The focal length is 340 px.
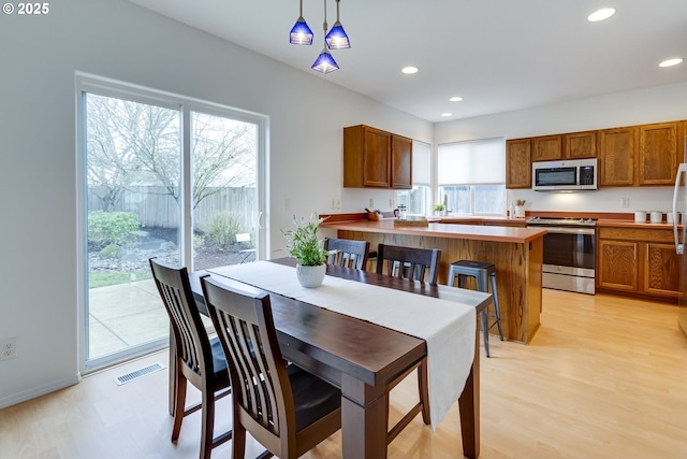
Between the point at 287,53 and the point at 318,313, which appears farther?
the point at 287,53

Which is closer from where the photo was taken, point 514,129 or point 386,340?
point 386,340

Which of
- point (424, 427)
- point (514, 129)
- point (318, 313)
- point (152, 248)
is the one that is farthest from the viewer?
point (514, 129)

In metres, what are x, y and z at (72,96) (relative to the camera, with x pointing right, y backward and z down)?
(-1.75, -2.22, -0.86)

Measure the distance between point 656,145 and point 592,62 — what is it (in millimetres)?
1489

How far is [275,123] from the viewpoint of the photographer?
3459 millimetres

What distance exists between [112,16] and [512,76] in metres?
3.82

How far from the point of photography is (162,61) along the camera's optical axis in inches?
103

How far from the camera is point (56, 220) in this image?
2180 millimetres

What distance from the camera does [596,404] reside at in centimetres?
204

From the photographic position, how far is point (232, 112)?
3.19 m

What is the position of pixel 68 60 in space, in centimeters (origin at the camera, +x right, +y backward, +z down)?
(-175, -219, -107)

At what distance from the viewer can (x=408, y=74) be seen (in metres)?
3.85

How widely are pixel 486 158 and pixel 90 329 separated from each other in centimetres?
558

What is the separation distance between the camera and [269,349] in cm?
106

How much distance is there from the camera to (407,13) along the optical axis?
258 cm

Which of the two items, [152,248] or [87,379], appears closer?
[87,379]

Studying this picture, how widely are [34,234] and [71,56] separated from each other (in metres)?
1.15

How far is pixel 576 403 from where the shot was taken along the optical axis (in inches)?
80.7

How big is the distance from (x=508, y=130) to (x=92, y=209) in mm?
5472

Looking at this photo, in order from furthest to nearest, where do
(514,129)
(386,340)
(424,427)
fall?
(514,129) → (424,427) → (386,340)

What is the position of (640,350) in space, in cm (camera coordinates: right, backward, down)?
(235, -273, 96)

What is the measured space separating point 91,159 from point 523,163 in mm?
5198
